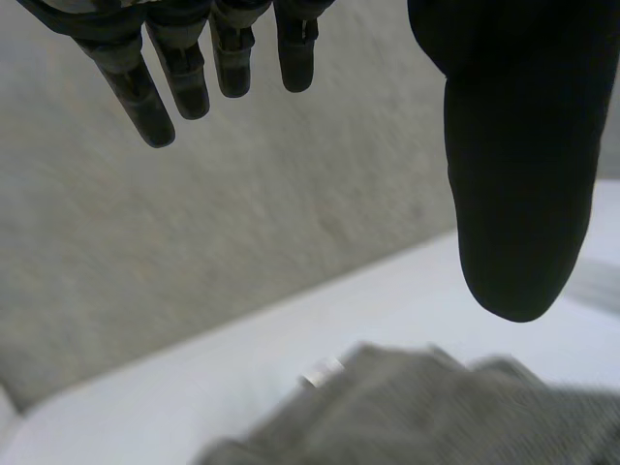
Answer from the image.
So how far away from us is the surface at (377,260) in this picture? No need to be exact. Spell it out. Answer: Seventy-three centimetres.
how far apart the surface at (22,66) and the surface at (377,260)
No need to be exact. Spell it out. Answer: Sixty-three centimetres.
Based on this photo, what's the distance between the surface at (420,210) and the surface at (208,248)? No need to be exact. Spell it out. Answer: Forty-three centimetres.
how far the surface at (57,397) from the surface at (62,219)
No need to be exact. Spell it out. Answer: Twenty-seven centimetres.
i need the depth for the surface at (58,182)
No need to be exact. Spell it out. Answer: Fifty-seven centimetres.
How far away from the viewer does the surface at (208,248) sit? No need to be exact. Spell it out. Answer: Sixty-six centimetres.
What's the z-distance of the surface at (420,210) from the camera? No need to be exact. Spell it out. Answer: Seventy-nine centimetres.
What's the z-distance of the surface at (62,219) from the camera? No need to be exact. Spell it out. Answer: Fifty-eight centimetres.
